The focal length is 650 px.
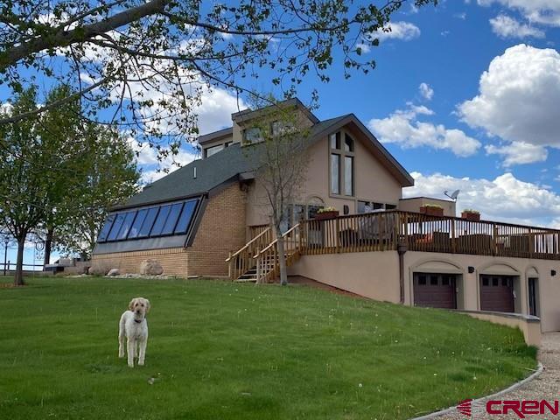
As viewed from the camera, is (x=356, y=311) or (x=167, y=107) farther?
(x=356, y=311)

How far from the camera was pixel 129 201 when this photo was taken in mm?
29922

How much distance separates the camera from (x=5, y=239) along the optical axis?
33031mm

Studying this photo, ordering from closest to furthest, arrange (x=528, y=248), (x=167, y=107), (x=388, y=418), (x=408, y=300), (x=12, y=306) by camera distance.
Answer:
1. (x=388, y=418)
2. (x=167, y=107)
3. (x=12, y=306)
4. (x=408, y=300)
5. (x=528, y=248)

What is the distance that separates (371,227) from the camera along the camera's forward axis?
20.5 m

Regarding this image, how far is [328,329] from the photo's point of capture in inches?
470

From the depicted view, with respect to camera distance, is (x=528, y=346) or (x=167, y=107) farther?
(x=528, y=346)

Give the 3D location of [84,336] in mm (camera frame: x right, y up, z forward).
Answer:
(-3000, -1939, 10008)

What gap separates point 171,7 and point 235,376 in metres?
5.14

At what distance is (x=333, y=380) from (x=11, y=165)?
12.9 meters

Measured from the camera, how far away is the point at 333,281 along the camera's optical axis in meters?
21.5

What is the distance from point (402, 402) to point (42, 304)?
847cm

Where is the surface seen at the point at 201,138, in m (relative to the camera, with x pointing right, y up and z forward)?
(-4.55, 4.15, 37.94)

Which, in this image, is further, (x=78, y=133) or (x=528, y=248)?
(x=528, y=248)

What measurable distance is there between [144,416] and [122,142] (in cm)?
698

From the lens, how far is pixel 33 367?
26.7 feet

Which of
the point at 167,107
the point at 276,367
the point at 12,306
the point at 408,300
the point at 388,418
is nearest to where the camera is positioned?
the point at 388,418

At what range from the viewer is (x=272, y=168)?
21.7 metres

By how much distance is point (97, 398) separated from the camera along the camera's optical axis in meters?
7.03

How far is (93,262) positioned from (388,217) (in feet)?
52.1

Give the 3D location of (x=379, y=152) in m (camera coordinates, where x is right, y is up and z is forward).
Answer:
(4.32, 2.49, 28.39)

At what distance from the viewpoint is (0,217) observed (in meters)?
19.2

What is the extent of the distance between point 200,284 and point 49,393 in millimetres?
11691
